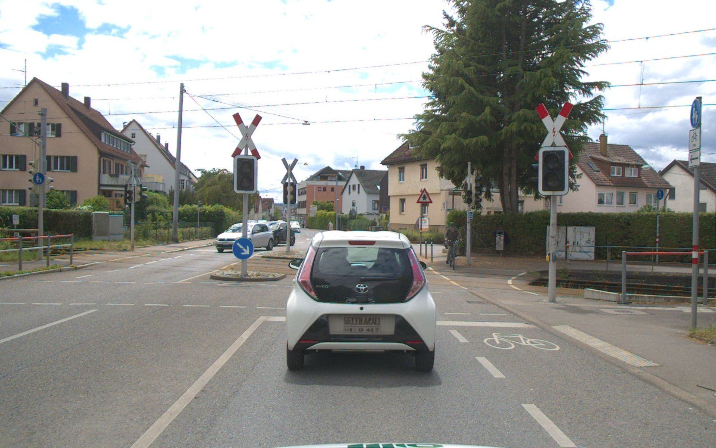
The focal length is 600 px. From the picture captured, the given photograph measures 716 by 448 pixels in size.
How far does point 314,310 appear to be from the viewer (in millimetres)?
6088

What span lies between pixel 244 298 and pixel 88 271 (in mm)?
9805

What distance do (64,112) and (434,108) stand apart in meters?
38.9

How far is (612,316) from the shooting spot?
35.4 feet

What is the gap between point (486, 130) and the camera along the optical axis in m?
25.5

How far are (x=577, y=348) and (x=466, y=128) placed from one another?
18.0 metres

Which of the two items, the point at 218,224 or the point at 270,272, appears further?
the point at 218,224

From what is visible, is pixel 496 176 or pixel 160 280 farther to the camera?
pixel 496 176

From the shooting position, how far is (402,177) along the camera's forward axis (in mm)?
55870

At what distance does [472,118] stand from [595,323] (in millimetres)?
15269

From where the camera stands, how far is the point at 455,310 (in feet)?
39.3

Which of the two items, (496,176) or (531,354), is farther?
(496,176)

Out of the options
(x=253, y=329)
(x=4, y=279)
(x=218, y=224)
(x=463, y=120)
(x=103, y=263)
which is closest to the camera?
(x=253, y=329)

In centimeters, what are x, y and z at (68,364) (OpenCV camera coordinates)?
(-325, 151, 664)

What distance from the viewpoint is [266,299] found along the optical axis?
12.5 m

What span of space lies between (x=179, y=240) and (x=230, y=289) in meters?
27.0

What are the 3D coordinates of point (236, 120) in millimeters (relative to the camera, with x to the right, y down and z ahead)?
(-3505, -2639, 16640)

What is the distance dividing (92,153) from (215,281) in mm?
42572

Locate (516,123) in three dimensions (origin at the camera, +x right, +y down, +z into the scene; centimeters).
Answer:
(611, -371, 2412)

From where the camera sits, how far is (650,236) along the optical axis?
25115 millimetres

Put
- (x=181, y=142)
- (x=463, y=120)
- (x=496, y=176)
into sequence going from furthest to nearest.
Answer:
1. (x=181, y=142)
2. (x=496, y=176)
3. (x=463, y=120)

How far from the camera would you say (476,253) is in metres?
28.0

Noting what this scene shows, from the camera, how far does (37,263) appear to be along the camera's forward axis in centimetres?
2070
